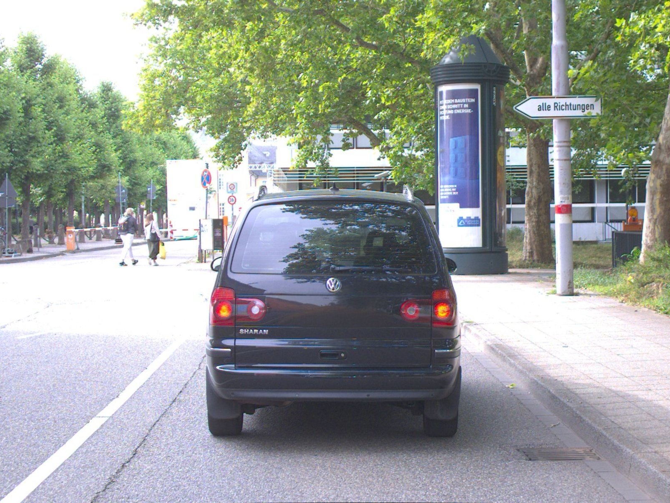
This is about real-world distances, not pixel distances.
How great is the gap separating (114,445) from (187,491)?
63.2 inches

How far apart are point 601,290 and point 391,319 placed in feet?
50.7

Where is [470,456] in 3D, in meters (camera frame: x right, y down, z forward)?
(0.88, 1.33, 9.39)

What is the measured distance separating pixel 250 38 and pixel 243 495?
29255 mm

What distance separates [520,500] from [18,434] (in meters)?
3.87

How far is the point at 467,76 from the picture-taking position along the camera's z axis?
2988 cm

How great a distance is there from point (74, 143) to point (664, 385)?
2357 inches

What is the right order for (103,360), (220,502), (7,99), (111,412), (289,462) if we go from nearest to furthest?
(220,502)
(289,462)
(111,412)
(103,360)
(7,99)

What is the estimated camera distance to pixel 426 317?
8.92m

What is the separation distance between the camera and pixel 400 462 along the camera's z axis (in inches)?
363

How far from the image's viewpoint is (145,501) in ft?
25.7

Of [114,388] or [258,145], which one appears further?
[258,145]

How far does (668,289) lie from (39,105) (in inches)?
1808

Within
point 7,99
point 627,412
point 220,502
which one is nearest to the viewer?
point 220,502

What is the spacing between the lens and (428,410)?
8935 mm

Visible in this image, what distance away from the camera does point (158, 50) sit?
52.1m

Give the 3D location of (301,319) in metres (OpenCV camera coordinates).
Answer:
(-0.20, 0.40, 8.61)

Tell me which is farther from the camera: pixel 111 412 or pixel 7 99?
pixel 7 99

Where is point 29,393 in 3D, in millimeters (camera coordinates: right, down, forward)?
(-2639, 1220, 12459)

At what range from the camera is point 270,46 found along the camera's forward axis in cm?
3274

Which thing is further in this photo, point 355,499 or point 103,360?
point 103,360

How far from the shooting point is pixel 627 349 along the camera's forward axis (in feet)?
48.4

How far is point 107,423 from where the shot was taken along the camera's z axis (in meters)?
10.7
